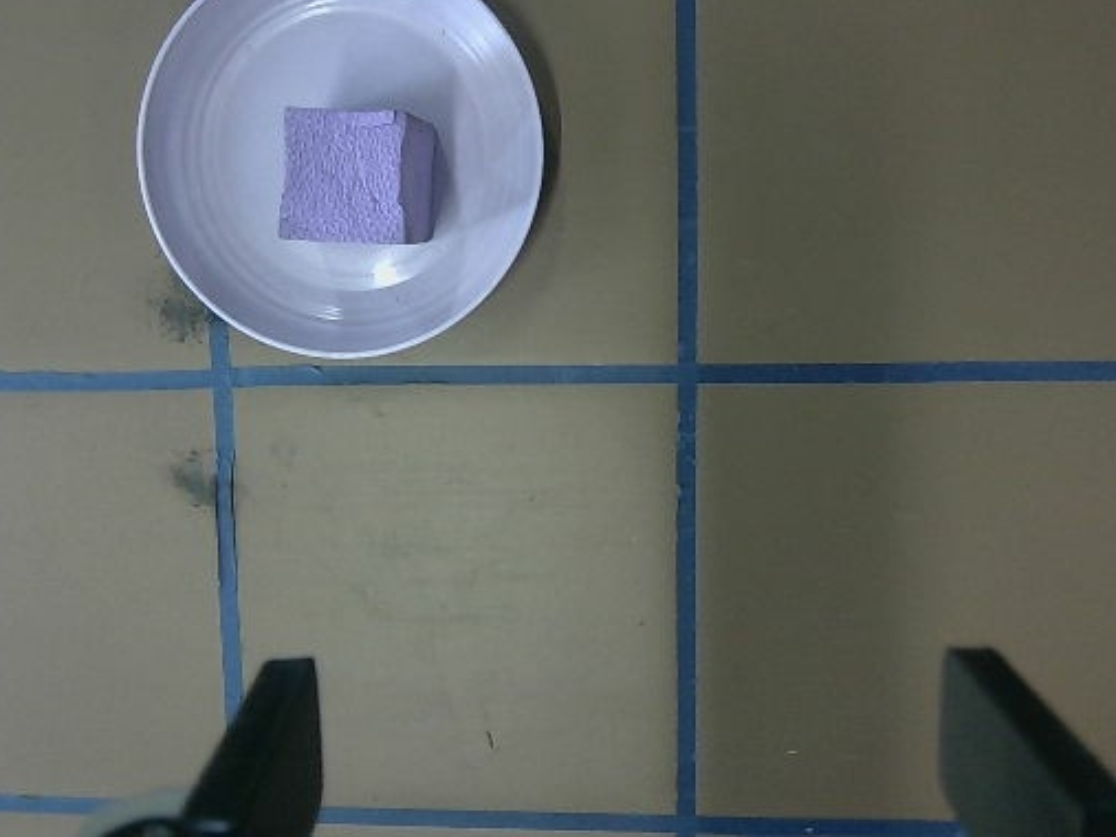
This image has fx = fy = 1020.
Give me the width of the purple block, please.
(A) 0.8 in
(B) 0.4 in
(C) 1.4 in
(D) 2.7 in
(D) 2.7 in
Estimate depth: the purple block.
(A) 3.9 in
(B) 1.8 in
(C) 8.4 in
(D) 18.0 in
(D) 18.0 in
